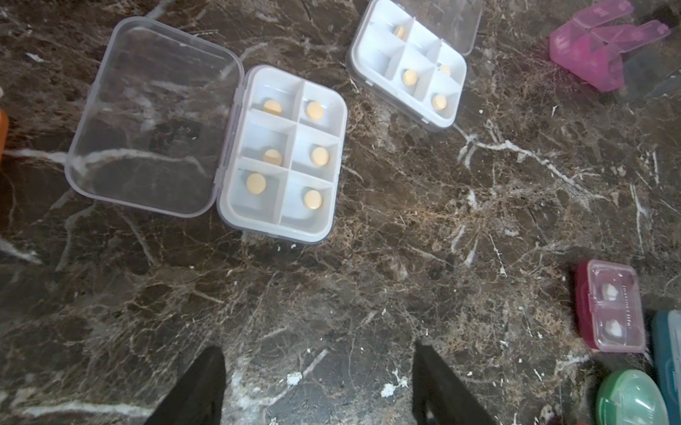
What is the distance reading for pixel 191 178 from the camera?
6.69 inches

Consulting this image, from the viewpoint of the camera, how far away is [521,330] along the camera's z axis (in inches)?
10.35

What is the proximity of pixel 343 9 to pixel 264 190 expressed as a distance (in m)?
0.15

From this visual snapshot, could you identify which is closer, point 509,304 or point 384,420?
point 384,420

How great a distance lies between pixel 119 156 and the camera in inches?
6.09

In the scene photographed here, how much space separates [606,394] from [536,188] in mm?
163

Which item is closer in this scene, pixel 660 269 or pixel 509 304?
pixel 509 304

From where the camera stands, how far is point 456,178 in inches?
10.06

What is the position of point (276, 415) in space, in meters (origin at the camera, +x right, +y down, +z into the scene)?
(-0.036, 0.104, 0.176)

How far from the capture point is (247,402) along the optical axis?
17.0 cm

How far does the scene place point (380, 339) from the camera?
209 mm

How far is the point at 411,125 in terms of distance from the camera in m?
0.24

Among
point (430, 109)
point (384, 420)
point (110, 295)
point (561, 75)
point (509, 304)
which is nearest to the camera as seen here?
point (110, 295)

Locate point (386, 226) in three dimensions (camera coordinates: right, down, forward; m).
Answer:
(0.032, 0.009, 0.222)

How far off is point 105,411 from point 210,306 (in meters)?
0.06

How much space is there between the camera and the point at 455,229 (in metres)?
0.25

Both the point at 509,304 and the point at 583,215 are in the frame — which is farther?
the point at 583,215

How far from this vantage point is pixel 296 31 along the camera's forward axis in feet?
0.69

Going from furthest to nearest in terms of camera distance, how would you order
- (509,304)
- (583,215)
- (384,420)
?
1. (583,215)
2. (509,304)
3. (384,420)

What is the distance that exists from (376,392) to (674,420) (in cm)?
29.5

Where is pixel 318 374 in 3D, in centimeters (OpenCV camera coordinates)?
(-1.4, 8.9, 18.9)

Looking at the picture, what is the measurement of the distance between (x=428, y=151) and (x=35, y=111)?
0.808 ft

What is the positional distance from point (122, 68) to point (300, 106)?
0.333ft
